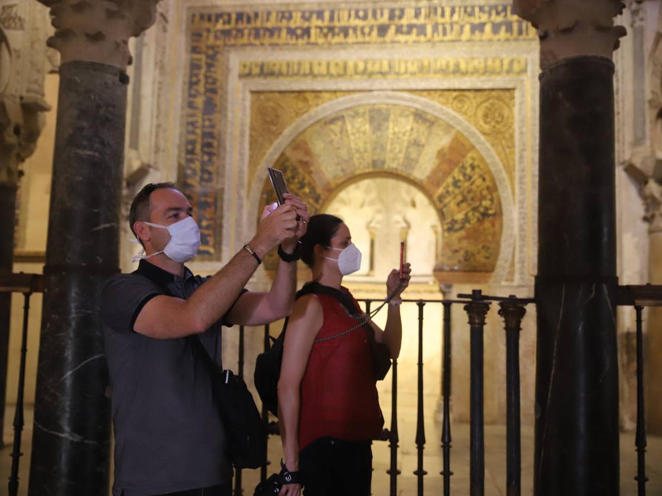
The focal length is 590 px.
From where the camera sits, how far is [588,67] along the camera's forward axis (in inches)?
119

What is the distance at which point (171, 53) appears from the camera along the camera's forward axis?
304 inches

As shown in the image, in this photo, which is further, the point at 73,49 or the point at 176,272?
the point at 73,49

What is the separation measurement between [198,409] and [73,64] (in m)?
2.46

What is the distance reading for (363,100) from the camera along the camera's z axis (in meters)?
7.68

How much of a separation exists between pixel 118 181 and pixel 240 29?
5.24m

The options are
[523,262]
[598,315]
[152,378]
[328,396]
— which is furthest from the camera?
[523,262]

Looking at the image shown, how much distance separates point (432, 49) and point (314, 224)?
6.08 m

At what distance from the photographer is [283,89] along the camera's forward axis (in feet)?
25.6

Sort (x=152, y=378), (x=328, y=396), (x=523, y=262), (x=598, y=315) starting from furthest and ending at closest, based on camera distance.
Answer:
(x=523, y=262), (x=598, y=315), (x=328, y=396), (x=152, y=378)

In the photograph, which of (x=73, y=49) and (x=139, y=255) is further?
(x=73, y=49)

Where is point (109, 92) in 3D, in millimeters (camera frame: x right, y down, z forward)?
(-1238, -871, 3306)

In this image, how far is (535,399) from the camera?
10.1ft

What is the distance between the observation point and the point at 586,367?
2.89 metres

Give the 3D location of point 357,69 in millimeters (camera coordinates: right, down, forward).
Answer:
(341, -2331, 7708)

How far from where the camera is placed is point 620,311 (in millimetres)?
6772

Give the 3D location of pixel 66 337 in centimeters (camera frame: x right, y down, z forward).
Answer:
(-139, 47, 310)

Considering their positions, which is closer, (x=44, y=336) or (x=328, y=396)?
(x=328, y=396)

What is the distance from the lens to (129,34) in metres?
3.48

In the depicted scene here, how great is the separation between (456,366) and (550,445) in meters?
4.63

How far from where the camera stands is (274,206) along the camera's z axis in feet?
5.90

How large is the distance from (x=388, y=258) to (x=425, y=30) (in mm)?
4134

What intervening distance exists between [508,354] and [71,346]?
228cm
